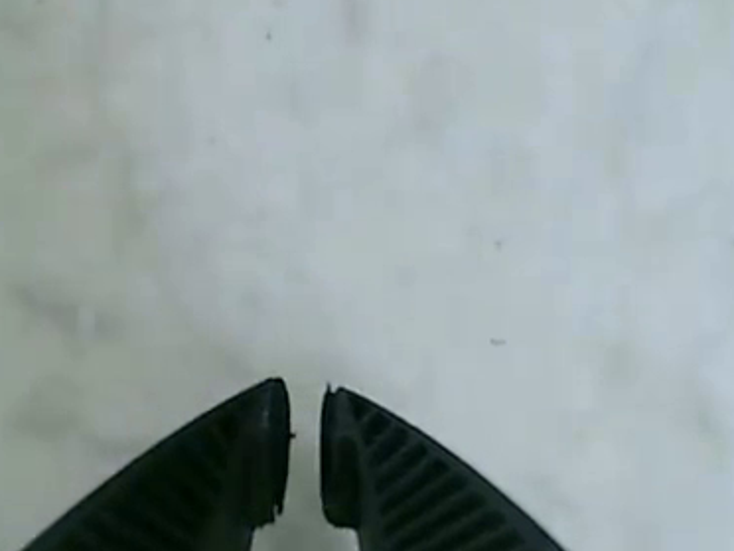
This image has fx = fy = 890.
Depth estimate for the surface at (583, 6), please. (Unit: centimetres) 13.6 cm.
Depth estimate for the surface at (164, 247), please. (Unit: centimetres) 14.0 cm.
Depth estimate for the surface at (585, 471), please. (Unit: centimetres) 13.0 cm.
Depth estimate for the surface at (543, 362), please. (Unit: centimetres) 13.2 cm.
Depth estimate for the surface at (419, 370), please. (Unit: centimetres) 13.4 cm.
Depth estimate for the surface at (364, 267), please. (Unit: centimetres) 13.6 cm.
